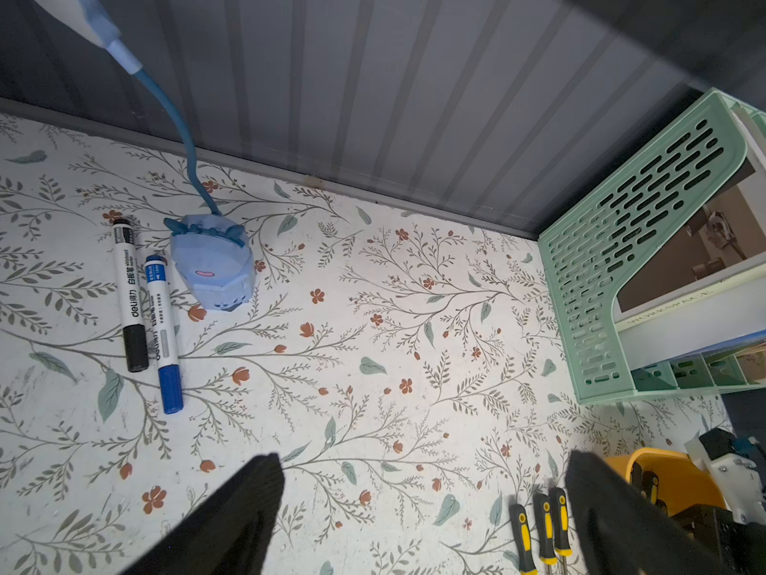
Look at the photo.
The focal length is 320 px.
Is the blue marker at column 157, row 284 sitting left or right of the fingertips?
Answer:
left
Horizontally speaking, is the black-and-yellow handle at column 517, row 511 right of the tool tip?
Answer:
yes
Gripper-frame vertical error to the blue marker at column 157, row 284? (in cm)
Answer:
4.6 down
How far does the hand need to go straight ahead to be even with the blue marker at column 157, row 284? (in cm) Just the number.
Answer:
20.8
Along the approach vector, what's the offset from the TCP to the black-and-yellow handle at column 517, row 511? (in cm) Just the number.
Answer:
14.6
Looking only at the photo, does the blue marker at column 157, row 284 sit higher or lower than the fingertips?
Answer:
higher
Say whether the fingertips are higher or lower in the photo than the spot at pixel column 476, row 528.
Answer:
higher
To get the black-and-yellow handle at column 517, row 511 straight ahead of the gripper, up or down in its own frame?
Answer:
down
